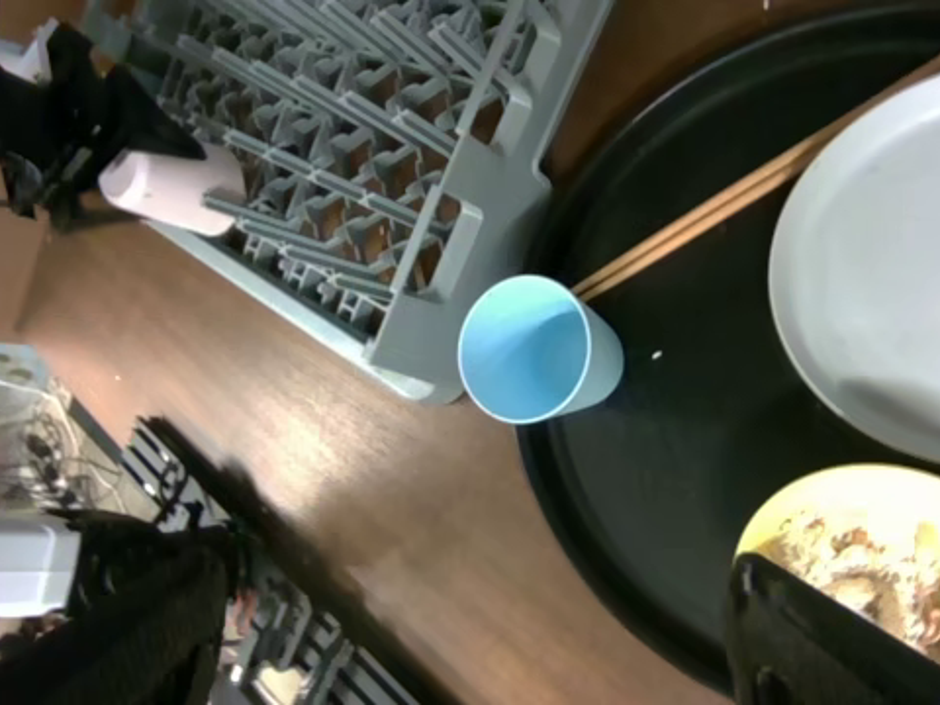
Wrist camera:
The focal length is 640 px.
the round black tray @ (657, 469) left-right offset from the gripper axis ... 10.9 centimeters right
lateral correction for the plate @ (935, 281) ... right
the plate @ (935, 281) forward offset from fingertips along the approach axis ... 22.7 centimeters
the yellow bowl @ (892, 492) offset left or right of the jaws ... 19.3 centimeters right
forward reach from the jaw tips to the round black tray @ (657, 469) ... 24.2 centimeters
